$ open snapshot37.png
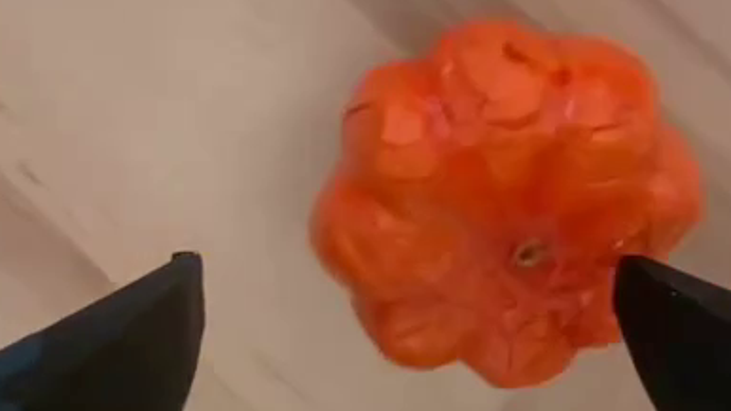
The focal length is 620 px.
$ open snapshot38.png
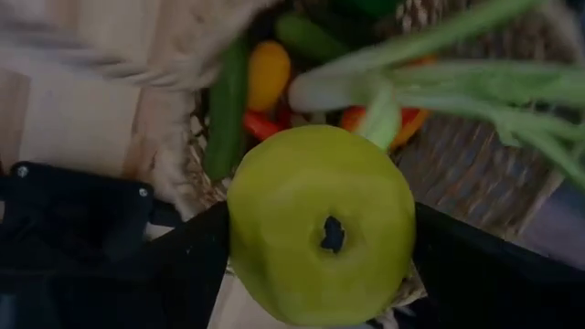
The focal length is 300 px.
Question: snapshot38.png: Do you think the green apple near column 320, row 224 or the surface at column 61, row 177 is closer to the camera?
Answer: The green apple near column 320, row 224.

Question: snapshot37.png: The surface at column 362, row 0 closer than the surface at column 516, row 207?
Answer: No.

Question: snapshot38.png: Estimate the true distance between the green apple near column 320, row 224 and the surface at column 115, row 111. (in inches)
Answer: 12.3 inches.

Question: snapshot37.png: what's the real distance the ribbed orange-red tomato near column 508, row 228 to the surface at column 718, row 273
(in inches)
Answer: 3.3 inches.

